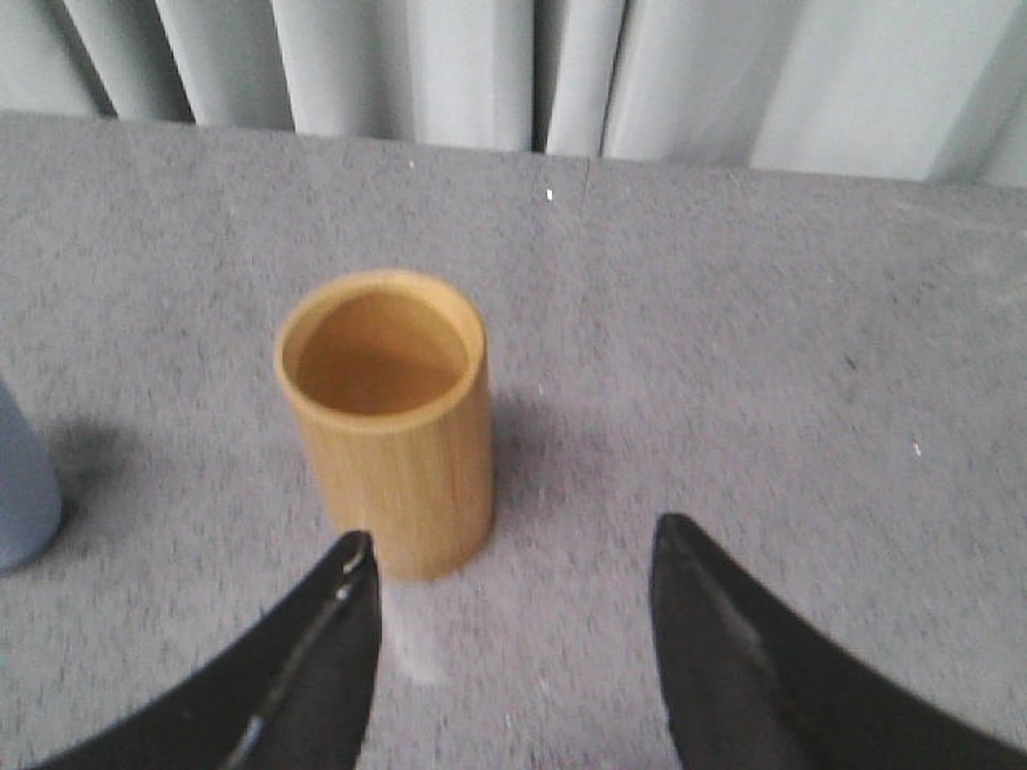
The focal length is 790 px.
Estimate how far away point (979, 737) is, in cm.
6.2
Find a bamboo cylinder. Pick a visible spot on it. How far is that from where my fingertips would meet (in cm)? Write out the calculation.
Where the fingertips would meet: pixel (528, 583), depth ≈ 11.7 cm
Bamboo cylinder: pixel (382, 352), depth ≈ 34.3 cm
Ahead = object depth - fingertip depth = 34.3 - 11.7 = 22.6 cm
Right of the fingertips ≈ -5.8 cm
Down from the fingertips ≈ -3.8 cm
Distance = √(ahead² + right² + down²) = √(22.6² + (-5.8)² + (-3.8)²) = 23.6 cm
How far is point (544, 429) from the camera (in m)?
0.431
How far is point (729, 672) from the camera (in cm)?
8.0
